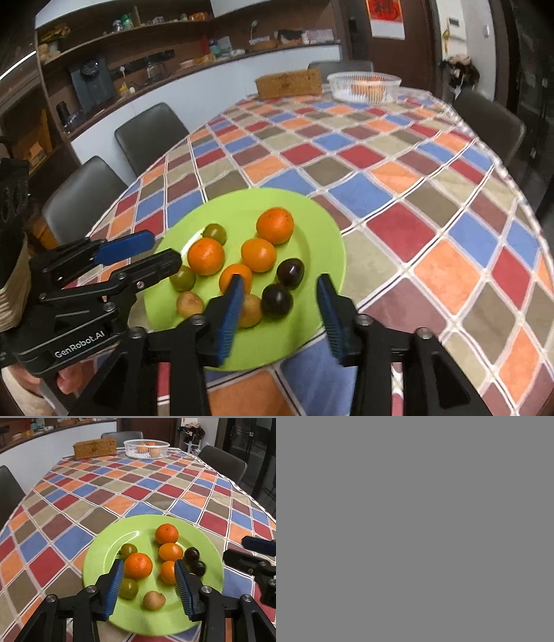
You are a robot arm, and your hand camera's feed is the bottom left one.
Query: Which one is less deep in the scene, the white basket at pixel 146,448 or the green plate at pixel 104,551?
Result: The green plate.
Query: Which one is less deep in the scene, the smaller orange fruit at pixel 169,572 or the surface at 197,544?
Result: The smaller orange fruit at pixel 169,572.
Query: Which one is less deep in the scene, the surface at 197,632 or the woven box at pixel 95,447?
Result: The surface at 197,632.
Query: Which one is less deep in the scene, the surface at 183,617 or the surface at 261,487?
Result: The surface at 183,617.
